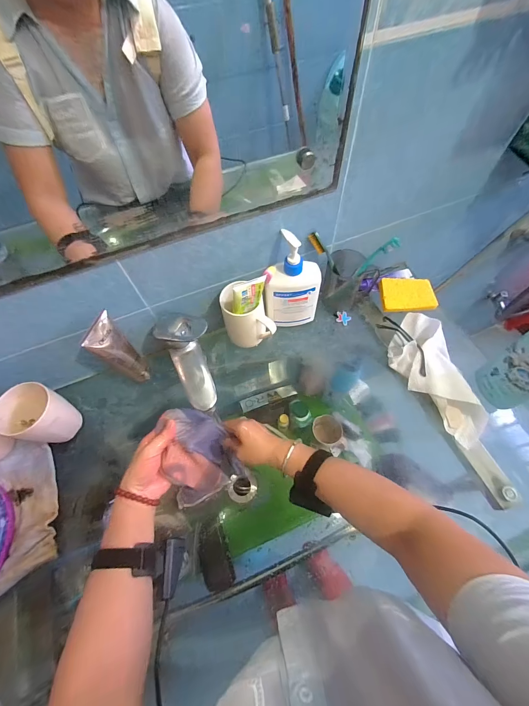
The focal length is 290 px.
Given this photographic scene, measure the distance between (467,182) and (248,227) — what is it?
0.424 m

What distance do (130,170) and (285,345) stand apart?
589mm

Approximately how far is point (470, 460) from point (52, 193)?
1.000m

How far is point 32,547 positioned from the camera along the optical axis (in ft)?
1.371

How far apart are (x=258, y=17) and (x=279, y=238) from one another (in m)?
1.659

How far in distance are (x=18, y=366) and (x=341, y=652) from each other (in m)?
0.581

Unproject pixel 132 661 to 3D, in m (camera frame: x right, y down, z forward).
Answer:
(-0.134, 0.314, 0.297)

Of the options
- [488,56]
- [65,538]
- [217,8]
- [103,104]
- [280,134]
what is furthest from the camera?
[280,134]

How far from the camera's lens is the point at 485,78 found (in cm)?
37.1

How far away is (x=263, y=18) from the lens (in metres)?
1.348

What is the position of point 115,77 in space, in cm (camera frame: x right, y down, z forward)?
(-30.9, -57.0, 60.5)

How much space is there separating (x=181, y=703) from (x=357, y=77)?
74.4cm

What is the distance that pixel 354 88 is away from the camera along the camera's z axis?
0.318 meters

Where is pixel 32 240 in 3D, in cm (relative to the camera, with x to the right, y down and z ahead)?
(-67.6, -32.6, 85.1)

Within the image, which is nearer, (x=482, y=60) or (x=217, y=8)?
(x=482, y=60)

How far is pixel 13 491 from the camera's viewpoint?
457 mm

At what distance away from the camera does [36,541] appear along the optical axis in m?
0.420

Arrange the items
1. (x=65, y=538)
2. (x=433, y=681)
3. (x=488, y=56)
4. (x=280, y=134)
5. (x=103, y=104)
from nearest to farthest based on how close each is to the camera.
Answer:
1. (x=433, y=681)
2. (x=488, y=56)
3. (x=65, y=538)
4. (x=103, y=104)
5. (x=280, y=134)

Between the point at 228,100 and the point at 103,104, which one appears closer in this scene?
the point at 103,104

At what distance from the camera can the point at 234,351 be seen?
57.2 cm

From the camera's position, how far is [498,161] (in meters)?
0.509

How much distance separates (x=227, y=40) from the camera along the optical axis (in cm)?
146.7

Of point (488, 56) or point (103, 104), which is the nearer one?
point (488, 56)
